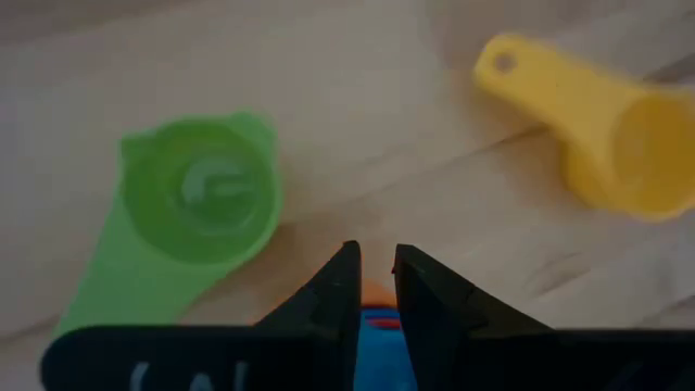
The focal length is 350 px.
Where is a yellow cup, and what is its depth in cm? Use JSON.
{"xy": [608, 130], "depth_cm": 16.9}
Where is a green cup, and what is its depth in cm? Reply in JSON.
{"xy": [201, 189], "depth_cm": 14.4}
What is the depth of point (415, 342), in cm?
8.4
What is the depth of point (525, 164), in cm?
19.8
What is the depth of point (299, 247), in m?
0.172
